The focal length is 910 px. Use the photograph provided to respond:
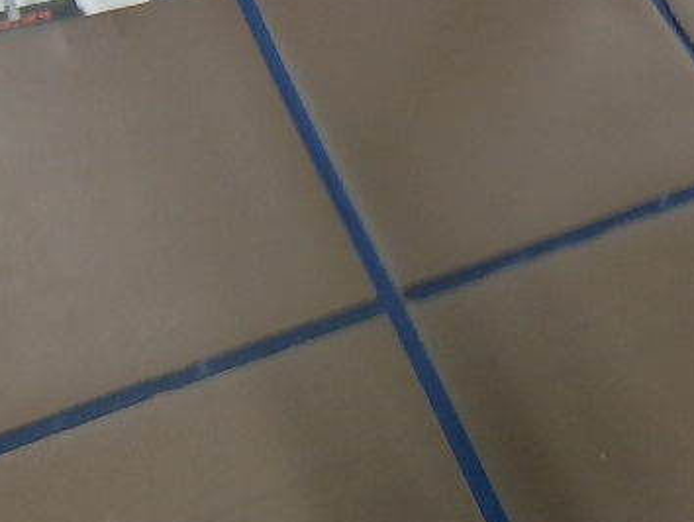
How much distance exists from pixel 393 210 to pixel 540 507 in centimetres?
17.3

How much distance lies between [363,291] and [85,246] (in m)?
0.142

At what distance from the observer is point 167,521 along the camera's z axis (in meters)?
0.415

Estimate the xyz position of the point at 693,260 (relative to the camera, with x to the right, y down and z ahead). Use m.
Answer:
(0.188, -0.001, 0.478)

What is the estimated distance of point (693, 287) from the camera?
470 millimetres

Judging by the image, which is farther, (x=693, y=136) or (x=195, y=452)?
(x=693, y=136)

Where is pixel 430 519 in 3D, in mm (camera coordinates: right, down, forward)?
(38, 118, 414)

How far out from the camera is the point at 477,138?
1.683 feet

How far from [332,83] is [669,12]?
0.222 meters

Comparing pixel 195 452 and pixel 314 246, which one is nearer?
pixel 195 452

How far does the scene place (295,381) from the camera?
44.5 centimetres

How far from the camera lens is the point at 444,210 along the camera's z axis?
49.1 centimetres

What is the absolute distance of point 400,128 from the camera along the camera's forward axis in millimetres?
515

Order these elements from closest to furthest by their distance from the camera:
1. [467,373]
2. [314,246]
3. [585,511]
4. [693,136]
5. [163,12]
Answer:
1. [585,511]
2. [467,373]
3. [314,246]
4. [693,136]
5. [163,12]

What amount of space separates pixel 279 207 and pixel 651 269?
0.202m

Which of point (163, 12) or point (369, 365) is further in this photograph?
point (163, 12)

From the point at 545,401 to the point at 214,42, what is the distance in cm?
28.0

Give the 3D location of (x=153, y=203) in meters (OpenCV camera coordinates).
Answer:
(-0.100, -0.030, 0.490)

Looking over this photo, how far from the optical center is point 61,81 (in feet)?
1.726

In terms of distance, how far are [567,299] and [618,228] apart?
0.055 metres

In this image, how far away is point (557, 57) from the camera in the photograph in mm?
541

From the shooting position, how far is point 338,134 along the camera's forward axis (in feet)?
1.683

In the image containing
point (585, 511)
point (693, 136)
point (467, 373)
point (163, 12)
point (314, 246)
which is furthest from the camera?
point (163, 12)
